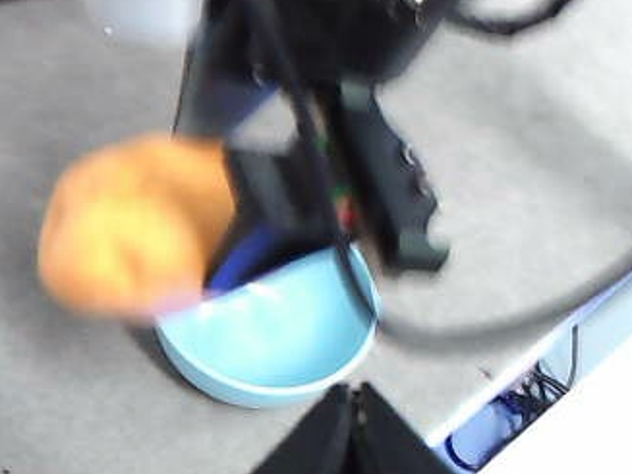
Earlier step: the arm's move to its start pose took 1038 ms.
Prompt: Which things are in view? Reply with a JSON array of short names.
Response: ["light blue bowl", "rounded orange object", "black mechanical parts", "dark cables", "grey work surface", "black gripper fingers", "whitish object at the top left"]

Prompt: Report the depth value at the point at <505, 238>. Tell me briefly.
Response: Somewhere near 59.2cm.

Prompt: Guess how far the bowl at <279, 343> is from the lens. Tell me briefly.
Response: Depth: 49.7cm.

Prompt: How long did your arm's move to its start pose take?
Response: The move to the start pose took 1038 ms.

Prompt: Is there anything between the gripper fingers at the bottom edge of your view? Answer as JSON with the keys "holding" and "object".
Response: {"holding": false, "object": null}

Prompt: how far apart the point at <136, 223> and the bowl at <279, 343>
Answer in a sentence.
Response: It's about 23.4cm.

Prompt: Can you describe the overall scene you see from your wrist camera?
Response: I see a grey work surface with a light blue bowl on it and a blurry, rounded orange object to the left. Black mechanical parts and a dark cable reach in over the bowl from above. At the lower right, past the edge of the surface, there is a tangle of dark cables and something blue.

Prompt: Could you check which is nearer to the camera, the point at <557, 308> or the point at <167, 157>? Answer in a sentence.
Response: The point at <167, 157> sits closer.

